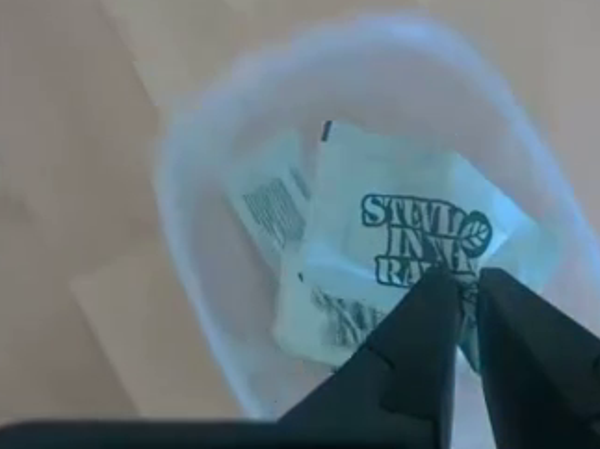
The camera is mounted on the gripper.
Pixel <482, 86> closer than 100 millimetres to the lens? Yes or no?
no

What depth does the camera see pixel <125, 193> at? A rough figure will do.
approx. 187 millimetres

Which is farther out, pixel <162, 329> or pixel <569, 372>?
pixel <162, 329>

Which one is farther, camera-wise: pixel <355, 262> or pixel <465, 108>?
pixel <465, 108>

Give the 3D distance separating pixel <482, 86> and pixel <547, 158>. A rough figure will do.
approx. 32 millimetres

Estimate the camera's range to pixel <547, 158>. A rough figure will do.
approx. 187 millimetres

